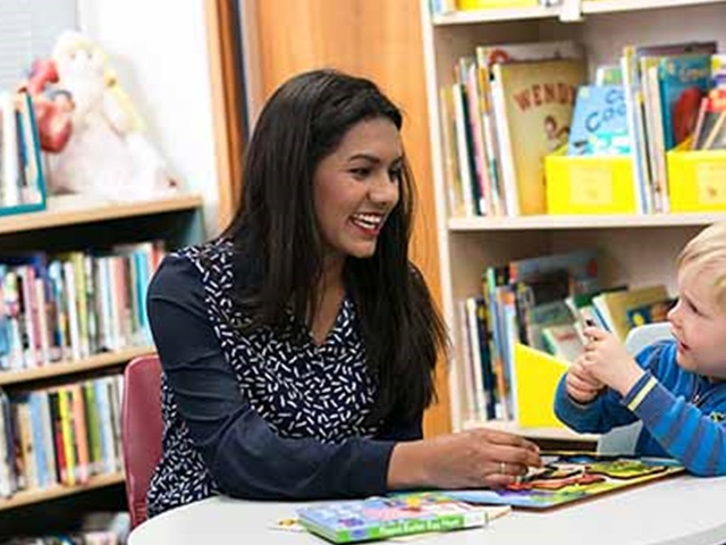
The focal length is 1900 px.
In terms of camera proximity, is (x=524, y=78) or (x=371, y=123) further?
(x=524, y=78)

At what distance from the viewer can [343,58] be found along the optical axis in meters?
4.00

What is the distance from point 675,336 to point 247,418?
53cm

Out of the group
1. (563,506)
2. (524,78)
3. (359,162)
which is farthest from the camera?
(524,78)

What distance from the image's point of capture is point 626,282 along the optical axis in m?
3.82

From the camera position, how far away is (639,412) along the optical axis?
7.11ft

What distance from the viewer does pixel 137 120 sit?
427cm

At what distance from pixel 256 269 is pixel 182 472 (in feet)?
0.92

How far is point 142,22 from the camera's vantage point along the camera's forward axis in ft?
14.3

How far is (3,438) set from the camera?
12.9 ft

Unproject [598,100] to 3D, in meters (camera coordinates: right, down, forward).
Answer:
(0.45, -0.33, 3.60)

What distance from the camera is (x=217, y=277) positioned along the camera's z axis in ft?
7.84

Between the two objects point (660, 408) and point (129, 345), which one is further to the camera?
point (129, 345)

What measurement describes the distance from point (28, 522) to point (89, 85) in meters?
0.97

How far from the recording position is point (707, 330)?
225cm

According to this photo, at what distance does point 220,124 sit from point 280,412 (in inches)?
73.8

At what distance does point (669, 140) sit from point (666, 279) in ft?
1.39

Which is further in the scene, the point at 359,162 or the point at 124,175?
the point at 124,175

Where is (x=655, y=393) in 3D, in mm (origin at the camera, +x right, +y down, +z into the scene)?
(333, 138, 2160)

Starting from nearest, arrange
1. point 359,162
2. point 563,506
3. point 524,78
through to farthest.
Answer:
point 563,506 → point 359,162 → point 524,78

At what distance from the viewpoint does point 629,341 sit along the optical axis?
8.57ft

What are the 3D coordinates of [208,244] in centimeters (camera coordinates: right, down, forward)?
(-20, -4, 247)

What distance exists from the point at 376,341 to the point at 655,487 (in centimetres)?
50
